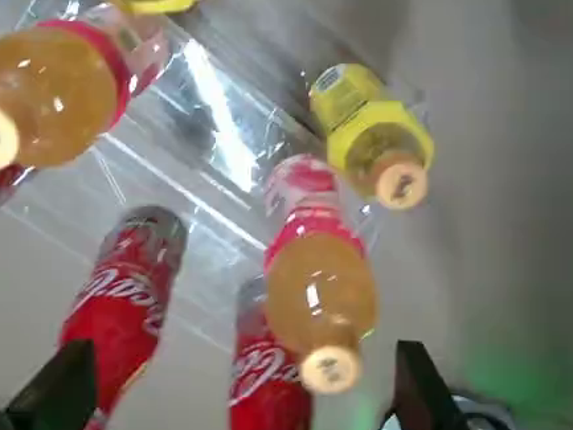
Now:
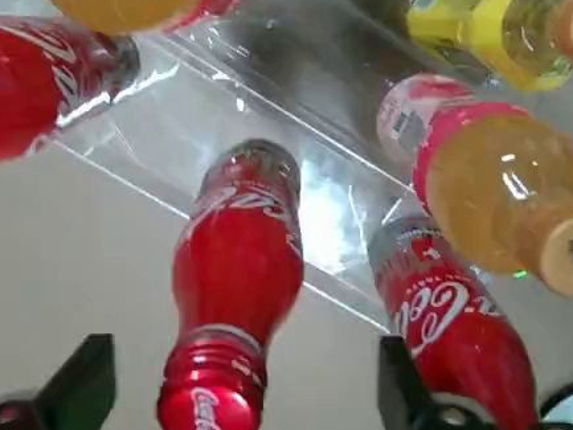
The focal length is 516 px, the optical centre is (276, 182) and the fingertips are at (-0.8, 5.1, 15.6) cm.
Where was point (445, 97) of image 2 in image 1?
[308, 190]
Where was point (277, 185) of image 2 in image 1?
[153, 266]
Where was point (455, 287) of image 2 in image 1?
[276, 354]
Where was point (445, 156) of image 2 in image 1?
[280, 257]
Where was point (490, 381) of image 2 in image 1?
out of view
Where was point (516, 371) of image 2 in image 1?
[297, 428]
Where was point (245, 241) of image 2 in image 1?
[110, 327]
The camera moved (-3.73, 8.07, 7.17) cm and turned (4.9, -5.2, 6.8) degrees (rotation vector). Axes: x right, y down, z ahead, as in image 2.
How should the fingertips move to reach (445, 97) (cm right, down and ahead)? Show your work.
Same point in image 1: (308, 190)
Lens distortion: small
With the camera's turn undone = (308, 190) rotated by (-4.9, 5.2, -6.8) degrees = (359, 228)
Disparity in y = 228 - 97 = 131 px
Pixels from centre = 228 - 182 = 46 px
Depth = (focal length * move down - pixels from centre * move ahead) / disparity = (516 * 8.07 - 46 * 7.17) / 131 = (4164.12 - 329.82) / 131 = 3834.3 / 131 = 29.3 cm
Right of the camera = (x - centre x) * depth / focal length = (445 - 276) * 29.3 / 516 = 9.6 cm
Down from the camera = (y - centre y) * depth / focal length = (97 - 182) * 29.3 / 516 = -4.8 cm
From the fingertips = (right, down, depth) - fingertips = (9.6, -4.8, 29.3) - (-0.8, 5.1, 15.6) = (10.4, -9.9, 13.7) cm
Would the fingertips close on that exact spot? no
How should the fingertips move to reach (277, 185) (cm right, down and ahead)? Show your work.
Same point in image 1: (153, 266)
Lens distortion: small
With the camera's turn undone = (153, 266) rotated by (-4.9, 5.2, -6.8) degrees = (213, 322)
Disparity in y = 322 - 185 = 137 px
Pixels from centre = 322 - 182 = 140 px
Depth = (focal length * move down - pixels from centre * move ahead) / disparity = (516 * 8.07 - 140 * 7.17) / 137 = (4164.12 - 1003.8) / 137 = 3160.32 / 137 = 23.1 cm
Right of the camera = (x - centre x) * depth / focal length = (277 - 276) * 23.1 / 516 = 0.0 cm
Down from the camera = (y - centre y) * depth / focal length = (185 - 182) * 23.1 / 516 = 0.1 cm
From the fingertips = (right, down, depth) - fingertips = (0.0, 0.1, 23.1) - (-0.8, 5.1, 15.6) = (0.8, -5.0, 7.5) cm
Would the fingertips close on that exact spot? no
